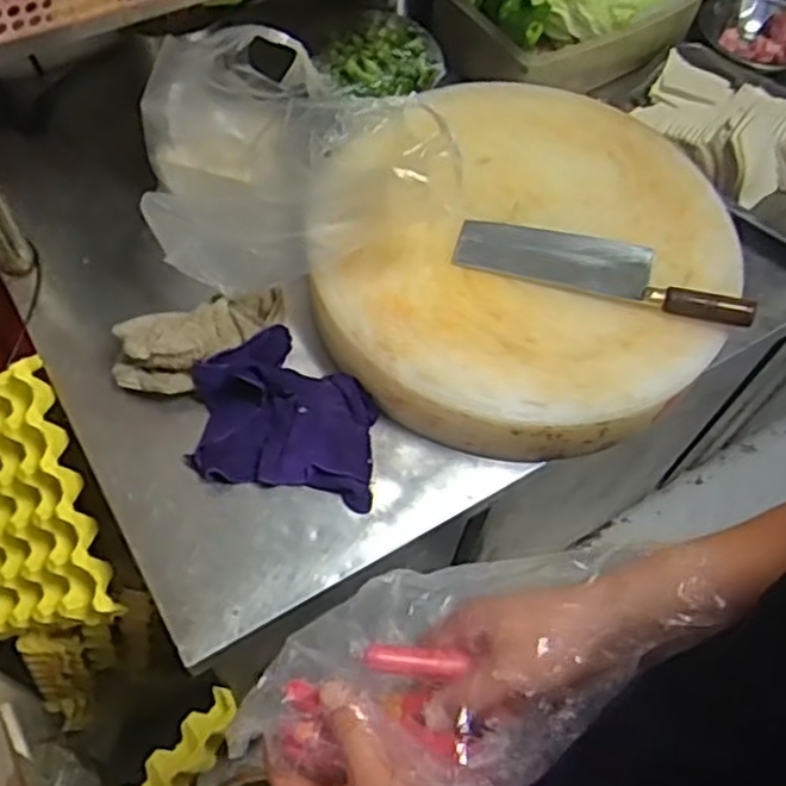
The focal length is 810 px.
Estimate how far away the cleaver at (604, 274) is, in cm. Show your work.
Edge pixels: (458, 236), (754, 302)
Physical span: about 31.5 cm
Span in the image = sqrt((754 - 458)^2 + (302 - 236)^2) = 303 px
Depth = focal length * physical span / span in the image = 810 * 31.5 / 303 = 84.2 cm
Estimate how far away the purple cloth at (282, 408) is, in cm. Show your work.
Edge pixels: (186, 456), (372, 456)
Physical span: about 18.8 cm
Span in the image = 372 - 186 = 186 px
Depth = focal length * physical span / span in the image = 810 * 18.8 / 186 = 81.9 cm
